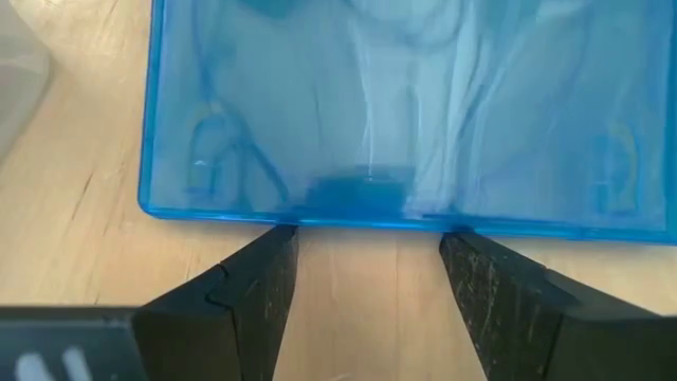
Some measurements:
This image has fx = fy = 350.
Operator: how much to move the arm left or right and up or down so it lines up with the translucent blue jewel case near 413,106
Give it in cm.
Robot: right by 1.5 centimeters / up by 4.1 centimeters
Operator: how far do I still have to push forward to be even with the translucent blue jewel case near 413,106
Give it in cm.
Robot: 2.6 centimeters
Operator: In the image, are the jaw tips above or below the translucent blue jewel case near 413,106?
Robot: below
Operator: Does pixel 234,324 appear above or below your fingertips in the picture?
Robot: below
